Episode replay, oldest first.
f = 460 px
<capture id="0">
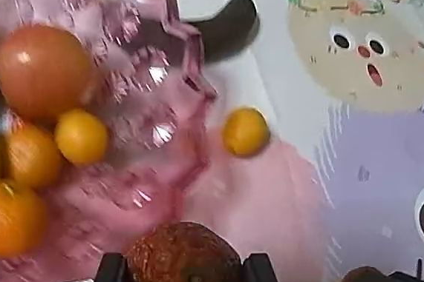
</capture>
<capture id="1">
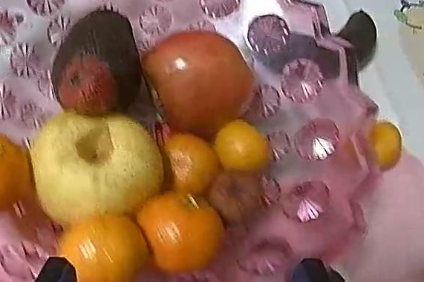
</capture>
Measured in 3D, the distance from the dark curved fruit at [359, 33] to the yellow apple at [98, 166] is 0.26 m.
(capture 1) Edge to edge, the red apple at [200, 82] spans 0.06 m.
